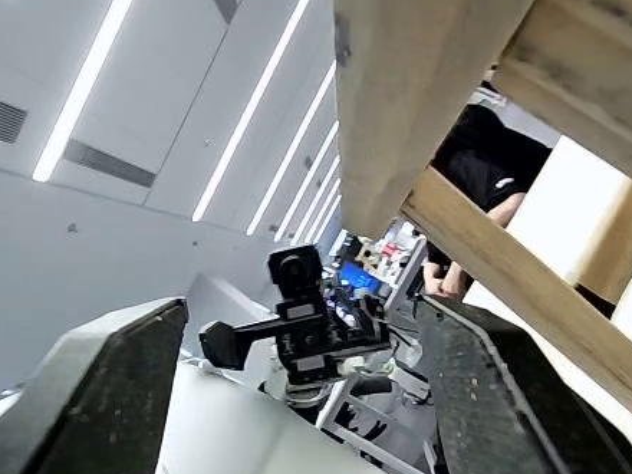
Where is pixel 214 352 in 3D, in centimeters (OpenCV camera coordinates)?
(-6.4, 7.3, 26.5)

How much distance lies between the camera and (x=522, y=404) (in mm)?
60

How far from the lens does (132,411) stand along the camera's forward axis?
7.0 cm

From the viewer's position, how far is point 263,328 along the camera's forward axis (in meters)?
0.312

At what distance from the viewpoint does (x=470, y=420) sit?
0.240 feet

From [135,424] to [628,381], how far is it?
0.550ft

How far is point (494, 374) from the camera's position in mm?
66

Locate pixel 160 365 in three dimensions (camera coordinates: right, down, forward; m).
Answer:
(-0.032, 0.026, 0.084)

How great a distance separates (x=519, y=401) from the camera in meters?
0.060

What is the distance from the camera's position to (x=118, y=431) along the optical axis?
64 millimetres

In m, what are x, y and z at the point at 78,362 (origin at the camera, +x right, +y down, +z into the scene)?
(-0.035, 0.019, 0.061)

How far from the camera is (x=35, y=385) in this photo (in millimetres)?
57

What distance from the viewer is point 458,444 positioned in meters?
0.078
